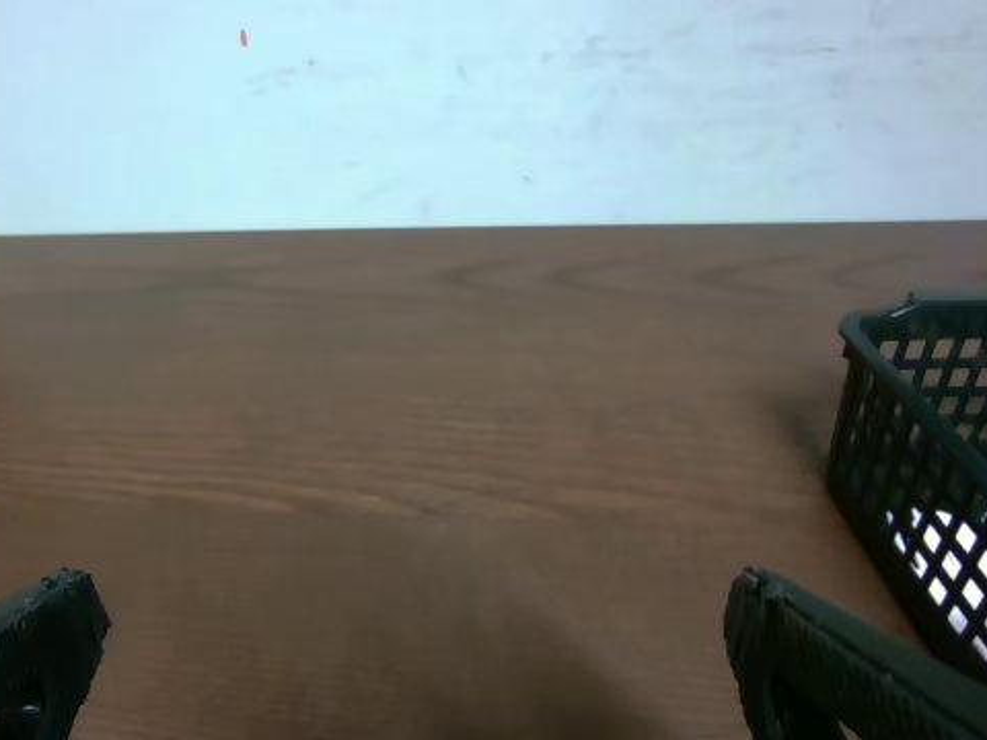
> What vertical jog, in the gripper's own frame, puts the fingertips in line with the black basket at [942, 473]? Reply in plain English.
The up/down move of the end effector in its own frame that lines it up with the black basket at [942, 473] is 7 cm down.
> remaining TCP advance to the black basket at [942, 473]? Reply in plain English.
The remaining forward travel before the fingers are even with the black basket at [942, 473] is 13 cm.
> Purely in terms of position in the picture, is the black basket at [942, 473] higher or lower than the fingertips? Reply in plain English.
In the picture, the black basket at [942, 473] appears higher than the fingertips.
